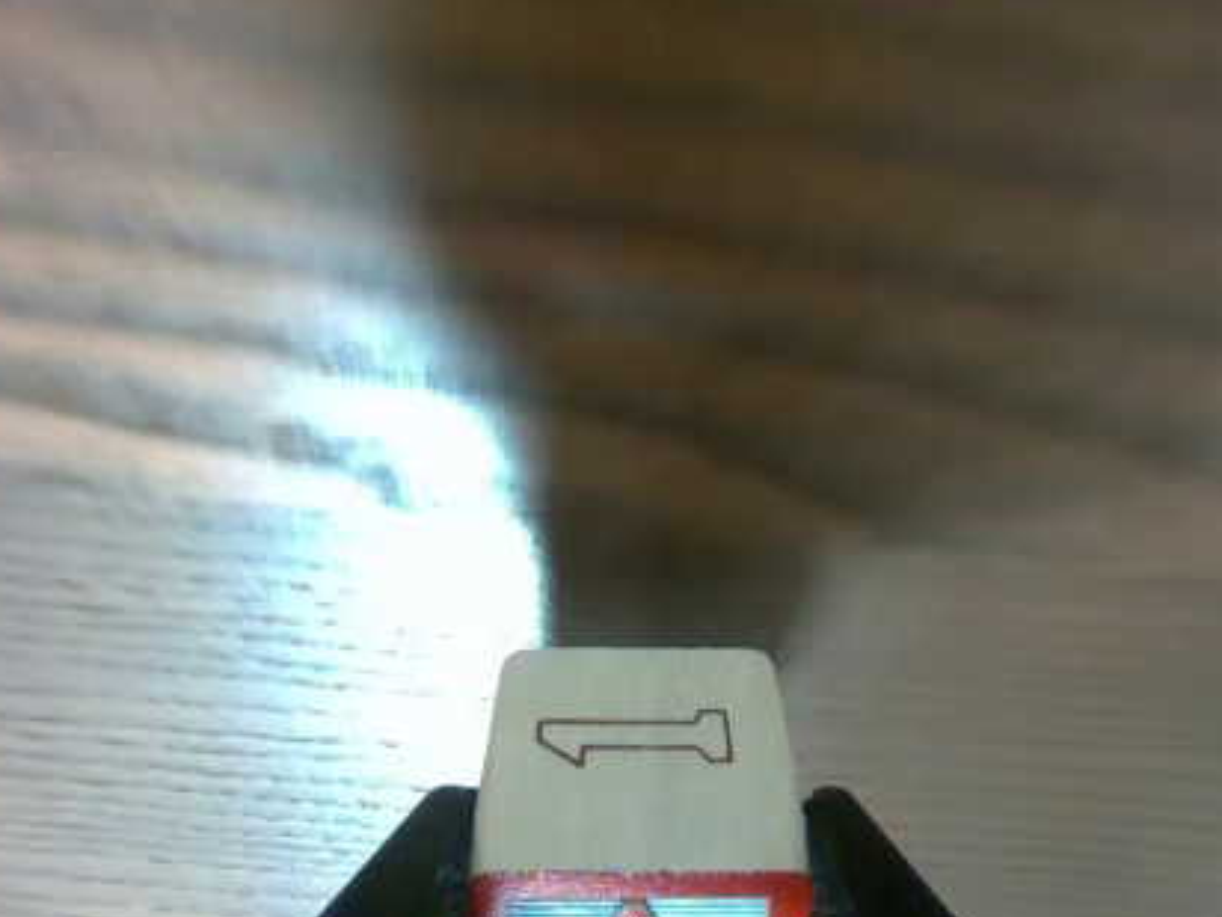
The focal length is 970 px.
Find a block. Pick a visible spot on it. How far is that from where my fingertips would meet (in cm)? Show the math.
Where the fingertips would meet: pixel (619, 839), depth ≈ 9.5 cm
Block: pixel (639, 847), depth ≈ 8.0 cm
Forward = object depth - fingertip depth = 8.0 - 9.5 = -1.5 cm
Right of the fingertips ≈ 0.2 cm
Down from the fingertips ≈ -0.5 cm
Straight-line distance = √(forward² + right² + down²) = √((-1.5)² + 0.2² + (-0.5)²) = 1.6 cm
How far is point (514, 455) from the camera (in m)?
0.113
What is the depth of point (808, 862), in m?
0.080
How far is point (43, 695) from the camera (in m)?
0.130
